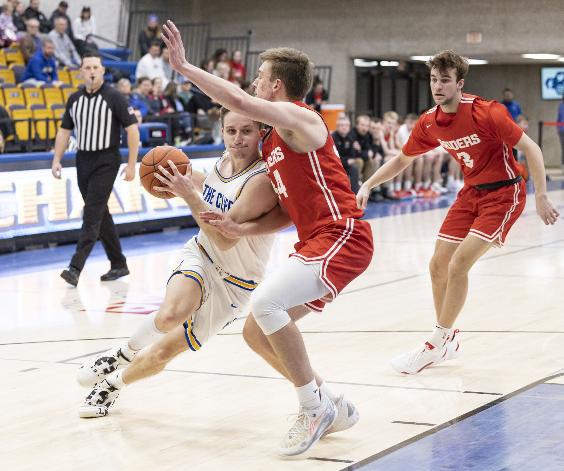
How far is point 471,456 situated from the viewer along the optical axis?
10.7 feet

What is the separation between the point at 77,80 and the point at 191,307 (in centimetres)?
1267

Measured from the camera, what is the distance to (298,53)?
339cm

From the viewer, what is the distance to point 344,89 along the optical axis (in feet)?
69.0

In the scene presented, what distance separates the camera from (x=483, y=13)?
65.2ft

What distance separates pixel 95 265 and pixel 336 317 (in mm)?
3476

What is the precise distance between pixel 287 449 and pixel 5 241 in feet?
22.0

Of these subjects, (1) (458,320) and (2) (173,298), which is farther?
(1) (458,320)

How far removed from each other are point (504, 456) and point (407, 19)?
1837 centimetres

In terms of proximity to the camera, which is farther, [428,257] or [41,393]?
[428,257]

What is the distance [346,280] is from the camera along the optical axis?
11.3 ft

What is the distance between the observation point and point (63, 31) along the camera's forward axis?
52.3 feet

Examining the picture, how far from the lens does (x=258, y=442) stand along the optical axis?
354cm

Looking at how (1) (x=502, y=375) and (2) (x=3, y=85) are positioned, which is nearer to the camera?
(1) (x=502, y=375)

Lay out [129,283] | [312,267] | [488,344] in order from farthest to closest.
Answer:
[129,283] → [488,344] → [312,267]

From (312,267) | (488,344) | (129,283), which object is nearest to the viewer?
(312,267)

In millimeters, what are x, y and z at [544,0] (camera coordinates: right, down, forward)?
(6265, -5607, 19234)

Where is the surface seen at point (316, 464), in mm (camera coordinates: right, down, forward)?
(139, 926, 3256)

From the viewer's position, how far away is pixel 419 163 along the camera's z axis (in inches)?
631

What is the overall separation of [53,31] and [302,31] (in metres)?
7.50

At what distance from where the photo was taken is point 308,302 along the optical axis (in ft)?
11.3

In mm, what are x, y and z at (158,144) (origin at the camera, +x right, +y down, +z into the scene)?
(-1877, -1378, 12211)

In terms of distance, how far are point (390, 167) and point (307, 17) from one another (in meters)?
17.1
